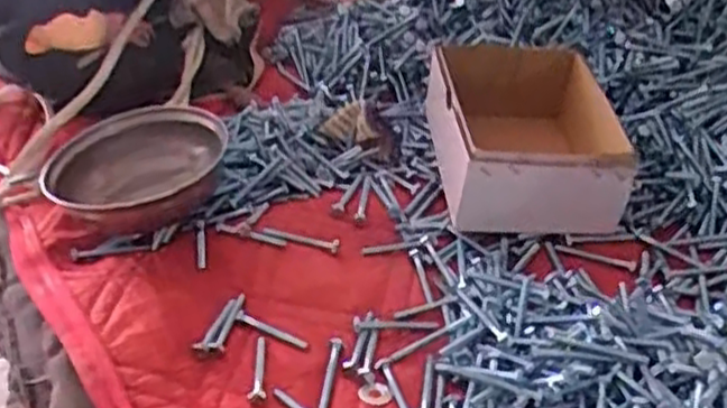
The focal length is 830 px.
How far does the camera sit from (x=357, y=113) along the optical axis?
2.318ft

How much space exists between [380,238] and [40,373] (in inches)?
10.50

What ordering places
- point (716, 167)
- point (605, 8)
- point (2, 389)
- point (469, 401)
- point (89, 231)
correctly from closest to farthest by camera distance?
point (469, 401) < point (89, 231) < point (716, 167) < point (605, 8) < point (2, 389)

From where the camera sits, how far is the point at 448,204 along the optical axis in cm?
67.8

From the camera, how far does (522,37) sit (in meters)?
0.815

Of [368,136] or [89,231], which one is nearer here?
[89,231]

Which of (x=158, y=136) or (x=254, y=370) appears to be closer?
(x=254, y=370)

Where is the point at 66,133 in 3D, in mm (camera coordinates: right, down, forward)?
(-233, -55, 647)

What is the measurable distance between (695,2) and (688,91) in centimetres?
11.5

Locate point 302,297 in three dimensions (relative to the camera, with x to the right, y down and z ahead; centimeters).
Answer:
(-4.3, 6.6, 58.7)

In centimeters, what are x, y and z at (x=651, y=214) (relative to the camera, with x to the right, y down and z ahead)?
(23.6, 0.9, 69.4)

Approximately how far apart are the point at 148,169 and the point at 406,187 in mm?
211

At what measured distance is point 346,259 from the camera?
628mm

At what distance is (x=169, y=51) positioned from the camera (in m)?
0.797

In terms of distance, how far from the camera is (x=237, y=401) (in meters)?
0.520

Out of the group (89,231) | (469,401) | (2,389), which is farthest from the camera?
(2,389)

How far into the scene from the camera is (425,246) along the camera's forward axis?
0.645 metres

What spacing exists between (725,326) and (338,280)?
0.260 metres

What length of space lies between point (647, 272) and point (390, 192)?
206 millimetres

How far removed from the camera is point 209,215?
2.151 ft

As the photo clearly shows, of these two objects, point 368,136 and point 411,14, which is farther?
point 411,14

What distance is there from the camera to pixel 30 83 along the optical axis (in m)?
0.668

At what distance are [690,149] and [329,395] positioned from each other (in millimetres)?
387
